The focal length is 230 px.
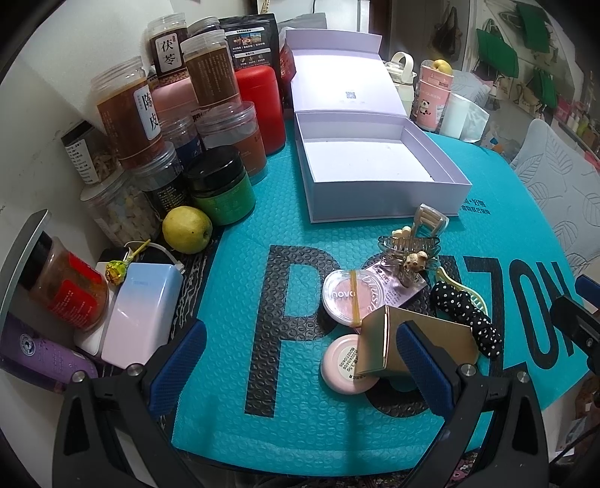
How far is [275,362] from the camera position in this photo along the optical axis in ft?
0.59

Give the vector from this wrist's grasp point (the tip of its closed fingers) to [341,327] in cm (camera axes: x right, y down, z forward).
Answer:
(3.8, 3.0, 6.6)

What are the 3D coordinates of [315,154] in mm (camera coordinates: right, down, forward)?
(27, -168, 361)

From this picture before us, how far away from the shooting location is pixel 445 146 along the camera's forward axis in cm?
40.2

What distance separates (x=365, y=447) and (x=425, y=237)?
184 millimetres

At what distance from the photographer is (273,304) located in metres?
0.21

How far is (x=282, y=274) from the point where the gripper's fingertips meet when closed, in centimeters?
10.3

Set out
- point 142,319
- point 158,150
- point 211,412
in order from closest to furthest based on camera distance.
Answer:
point 211,412 → point 142,319 → point 158,150

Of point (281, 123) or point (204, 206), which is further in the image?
point (281, 123)

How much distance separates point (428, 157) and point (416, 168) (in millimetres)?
30

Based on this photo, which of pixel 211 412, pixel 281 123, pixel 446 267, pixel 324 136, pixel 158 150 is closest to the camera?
pixel 211 412

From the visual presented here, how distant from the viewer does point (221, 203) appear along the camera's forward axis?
24.4 centimetres

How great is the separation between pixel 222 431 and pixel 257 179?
0.31 metres

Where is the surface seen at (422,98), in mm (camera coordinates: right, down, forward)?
(312, -394, 423)

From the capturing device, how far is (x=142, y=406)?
4.6 centimetres

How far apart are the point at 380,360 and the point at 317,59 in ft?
1.79

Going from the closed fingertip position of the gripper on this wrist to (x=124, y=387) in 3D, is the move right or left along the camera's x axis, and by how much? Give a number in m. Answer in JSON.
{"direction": "left", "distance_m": 0.059}

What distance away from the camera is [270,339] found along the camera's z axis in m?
0.19

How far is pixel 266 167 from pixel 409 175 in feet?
0.75

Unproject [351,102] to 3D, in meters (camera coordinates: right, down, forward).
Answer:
(0.099, -0.284, 0.355)

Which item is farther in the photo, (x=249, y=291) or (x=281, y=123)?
(x=281, y=123)

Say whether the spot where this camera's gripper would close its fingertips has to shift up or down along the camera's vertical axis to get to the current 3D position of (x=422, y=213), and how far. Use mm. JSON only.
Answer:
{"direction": "up", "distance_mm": 68}

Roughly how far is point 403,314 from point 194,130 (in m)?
0.31

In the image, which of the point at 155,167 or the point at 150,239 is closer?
the point at 155,167

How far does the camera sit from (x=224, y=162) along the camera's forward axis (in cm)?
22.5

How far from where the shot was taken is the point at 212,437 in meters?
0.14

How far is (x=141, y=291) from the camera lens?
191mm
